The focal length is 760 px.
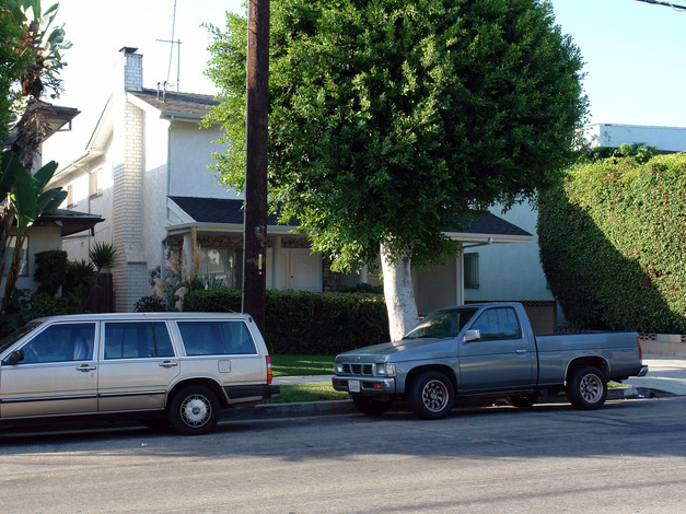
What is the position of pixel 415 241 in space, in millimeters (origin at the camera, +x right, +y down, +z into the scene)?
(1295, -285, 13640)

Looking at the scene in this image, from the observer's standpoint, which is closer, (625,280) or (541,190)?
(541,190)

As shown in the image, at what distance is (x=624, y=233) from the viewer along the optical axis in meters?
21.5

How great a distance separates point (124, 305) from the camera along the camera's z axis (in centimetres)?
2394

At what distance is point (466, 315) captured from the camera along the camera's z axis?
12.1 meters

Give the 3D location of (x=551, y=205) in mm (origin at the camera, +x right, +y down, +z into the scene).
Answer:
(6660, -1656, 24230)

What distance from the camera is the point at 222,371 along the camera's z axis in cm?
1017

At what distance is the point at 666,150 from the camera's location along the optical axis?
31209mm

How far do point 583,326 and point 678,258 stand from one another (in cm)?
419

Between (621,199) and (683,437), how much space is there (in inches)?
526

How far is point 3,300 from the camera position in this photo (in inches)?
656

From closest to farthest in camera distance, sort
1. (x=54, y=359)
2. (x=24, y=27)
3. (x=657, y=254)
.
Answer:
(x=54, y=359), (x=24, y=27), (x=657, y=254)

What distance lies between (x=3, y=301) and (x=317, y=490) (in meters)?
12.2

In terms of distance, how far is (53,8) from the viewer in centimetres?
1669

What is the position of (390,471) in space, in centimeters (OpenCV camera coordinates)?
(47, 214, 758)

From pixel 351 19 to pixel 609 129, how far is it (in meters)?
20.0

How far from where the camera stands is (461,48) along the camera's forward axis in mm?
13147

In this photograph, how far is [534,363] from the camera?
12.0 meters

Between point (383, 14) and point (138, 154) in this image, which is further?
point (138, 154)

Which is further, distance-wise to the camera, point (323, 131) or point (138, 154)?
point (138, 154)

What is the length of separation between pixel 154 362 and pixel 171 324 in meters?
0.58

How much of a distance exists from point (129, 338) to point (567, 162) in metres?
8.47

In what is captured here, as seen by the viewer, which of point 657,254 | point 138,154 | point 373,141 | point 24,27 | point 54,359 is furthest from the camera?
point 138,154
